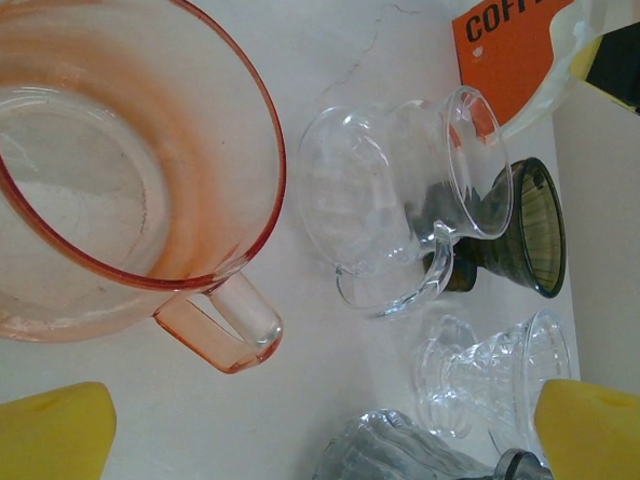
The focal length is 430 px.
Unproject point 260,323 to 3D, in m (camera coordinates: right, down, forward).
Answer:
(-0.018, 0.025, 0.127)

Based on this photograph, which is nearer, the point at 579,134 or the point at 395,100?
the point at 395,100

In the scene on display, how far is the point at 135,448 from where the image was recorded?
16.6 centimetres

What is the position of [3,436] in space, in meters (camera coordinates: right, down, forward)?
(-0.052, 0.032, 0.068)

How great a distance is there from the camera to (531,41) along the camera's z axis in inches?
14.82

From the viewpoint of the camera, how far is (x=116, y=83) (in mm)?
159

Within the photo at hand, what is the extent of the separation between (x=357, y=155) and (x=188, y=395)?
0.521 ft

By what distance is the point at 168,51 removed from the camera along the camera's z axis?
0.129 meters

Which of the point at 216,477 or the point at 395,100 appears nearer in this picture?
the point at 216,477

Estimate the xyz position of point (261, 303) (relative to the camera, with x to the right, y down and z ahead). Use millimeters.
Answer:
(-18, 19, 129)

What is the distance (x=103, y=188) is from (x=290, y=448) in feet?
0.523

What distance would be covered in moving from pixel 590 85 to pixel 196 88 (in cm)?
34.8

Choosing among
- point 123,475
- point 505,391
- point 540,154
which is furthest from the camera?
point 540,154

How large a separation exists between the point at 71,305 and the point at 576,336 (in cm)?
75.4

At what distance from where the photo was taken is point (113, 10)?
116mm

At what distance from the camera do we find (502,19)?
0.398 meters

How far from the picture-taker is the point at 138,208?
179 mm

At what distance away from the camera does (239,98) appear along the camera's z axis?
0.130 metres

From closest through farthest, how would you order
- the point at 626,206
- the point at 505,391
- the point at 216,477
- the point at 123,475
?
1. the point at 123,475
2. the point at 216,477
3. the point at 505,391
4. the point at 626,206

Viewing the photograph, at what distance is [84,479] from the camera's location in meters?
0.084

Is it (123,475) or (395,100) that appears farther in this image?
(395,100)

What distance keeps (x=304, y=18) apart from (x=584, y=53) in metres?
0.245

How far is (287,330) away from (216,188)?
98mm
